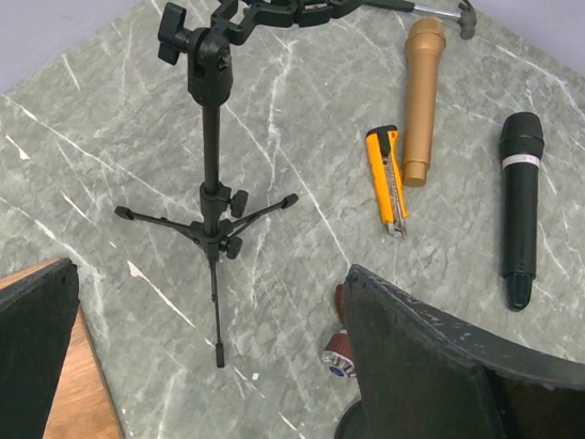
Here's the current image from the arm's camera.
Find the distance between pixel x=190, y=191 and the camera. Give it in centimetres. A rough figure will do. Use a full sentence.
The estimated depth of pixel x=190, y=191 from the camera is 51cm.

What's the spatial distance between pixel x=99, y=147 and pixel x=190, y=191, in centimetres? A rough figure will do. Use a full sentence.
From pixel x=99, y=147 to pixel x=190, y=191 it is 12cm.

Estimate the distance from the camera to pixel x=383, y=166. Give it in centimetres. A rough figure will do. Use a full sentence.
In camera coordinates, pixel x=383, y=166 has a depth of 55cm.

Estimate how far from the lens pixel x=99, y=147 is. Give it in centimetres. A rough figure will do. Use a full sentence.
Measured from the camera, pixel x=99, y=147 is 51cm away.

depth check: pixel x=90, y=0 beyond pixel x=332, y=31? (yes/no)
no

Tell me the distance from the camera to pixel x=369, y=29. Give it in centimetres. A rough figure will do. Use a full sentence.
The range from the camera to pixel x=369, y=29 is 65cm.

please estimate depth for pixel x=253, y=363
Give it in centimetres. A rough figure will do. Use a full sentence.
The distance from the camera to pixel x=253, y=363 is 45cm.

Pixel x=332, y=31 to pixel x=90, y=0, how far, in centimetres? A rough figure will do. Use a full sentence.
Pixel x=90, y=0 lies at a distance from pixel x=332, y=31 of about 32cm.

